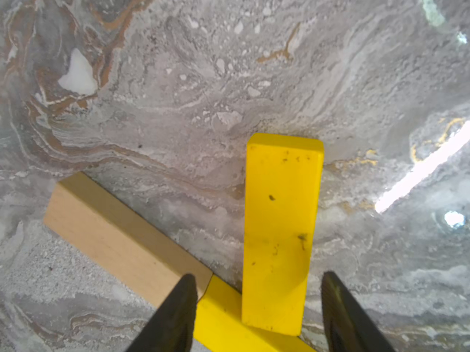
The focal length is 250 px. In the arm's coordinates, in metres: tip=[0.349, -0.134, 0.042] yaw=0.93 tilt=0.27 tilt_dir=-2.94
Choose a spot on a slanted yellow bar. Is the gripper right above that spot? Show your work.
Slanted yellow bar: pixel (281, 226)
Spot straight below the gripper: (265, 257)
Offset right in the image ≈ 0.006 m
Offset up in the image ≈ 0.016 m
Image right, in the arm's axes = (cos(yaw), sin(yaw)) = (cos(0.93), sin(0.93)) = (0.598, 0.802)
Image up, in the arm's axes = (-sin(yaw), cos(yaw)) = (-0.802, 0.598)
Move = offset right × image right + offset up × image up = 0.006 × (0.598, 0.802) + 0.016 × (-0.802, 0.598) = (-0.009, 0.014) m
New position = tip + move = (0.349, -0.134) + (-0.009, 0.014) = (0.340, -0.120) m
Distance to move = √((-0.009)² + 0.014²) = 0.017 m
Lined up (within 0.02 m)? 0.017 < 0.02, so yes
